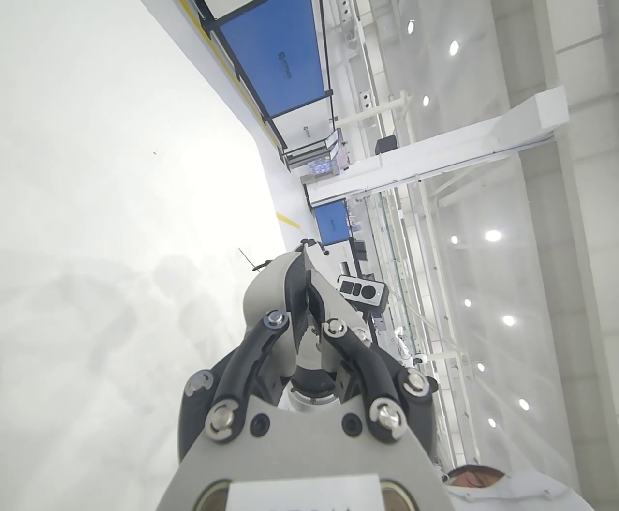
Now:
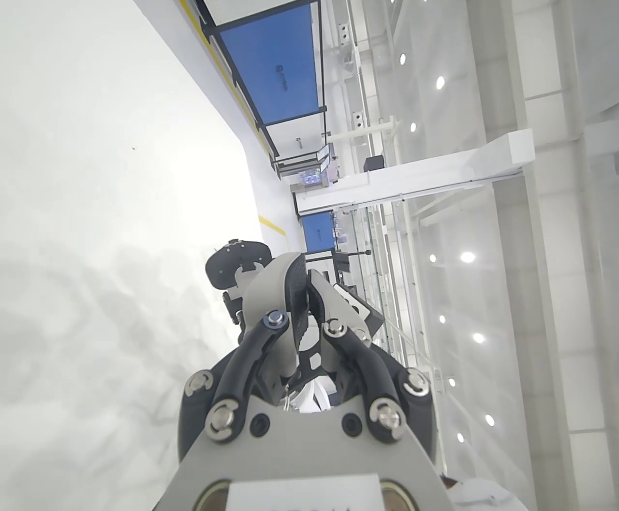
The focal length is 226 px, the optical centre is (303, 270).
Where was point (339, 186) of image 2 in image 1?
[350, 172]
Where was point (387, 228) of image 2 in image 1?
[403, 212]
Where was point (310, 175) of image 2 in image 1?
[320, 165]
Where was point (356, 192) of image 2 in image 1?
[368, 177]
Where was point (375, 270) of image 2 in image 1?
[393, 257]
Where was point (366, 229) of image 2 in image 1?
[381, 214]
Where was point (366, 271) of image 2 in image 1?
[384, 258]
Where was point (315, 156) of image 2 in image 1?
[324, 143]
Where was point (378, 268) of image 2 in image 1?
[396, 254]
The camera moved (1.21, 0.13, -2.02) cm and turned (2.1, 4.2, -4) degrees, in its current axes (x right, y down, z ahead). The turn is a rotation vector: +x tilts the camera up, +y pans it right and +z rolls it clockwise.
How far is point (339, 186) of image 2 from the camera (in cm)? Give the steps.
In image 1: (350, 172)
Lens distortion: small
With the camera's turn undone = (350, 172) rotated by (-2.1, -4.2, 4) degrees = (339, 186)
Parallax in x = 339 - 339 = 0 px, too small to triangulate
Depth ≈ 333.8 cm
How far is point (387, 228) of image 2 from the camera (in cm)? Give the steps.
In image 1: (403, 212)
Lens distortion: small
With the camera's turn undone = (403, 212) rotated by (-2.1, -4.2, 4) degrees = (386, 229)
Parallax in x = 386 - 387 = -1 px, too small to triangulate
Depth ≈ 484.1 cm
